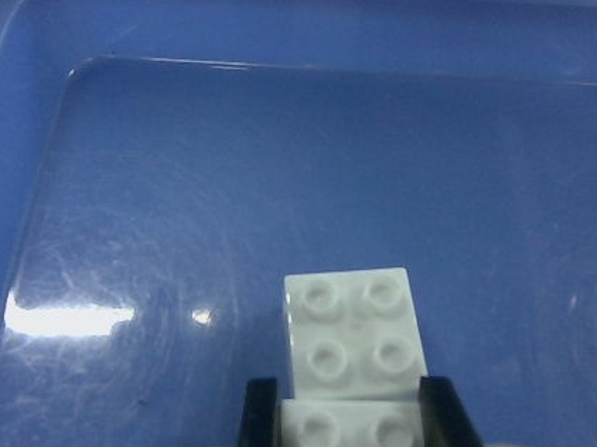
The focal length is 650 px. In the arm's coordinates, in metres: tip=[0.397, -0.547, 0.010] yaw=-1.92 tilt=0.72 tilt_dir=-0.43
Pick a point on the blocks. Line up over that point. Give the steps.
Blocks: pixel (352, 331)
Where the gripper would land: (350, 423)
Error right in the image: about 0.000 m
Error up in the image: about 0.017 m
Image right, in the arm's axes = (cos(yaw), sin(yaw)) = (cos(-1.92), sin(-1.92)) = (-0.342, -0.940)
Image up, in the arm's axes = (-sin(yaw), cos(yaw)) = (0.940, -0.342)
Move = error right * image right + error up * image up = 0.000 * (-0.342, -0.940) + 0.017 * (0.940, -0.342) = (0.016, -0.006) m
New position = tip + move = (0.397, -0.547) + (0.016, -0.006) = (0.413, -0.553) m
Length of the move = sqrt(0.016^2 + (-0.006)^2) = 0.017 m
Lined up already (within 0.02 m)? 0.017 < 0.02, so yes
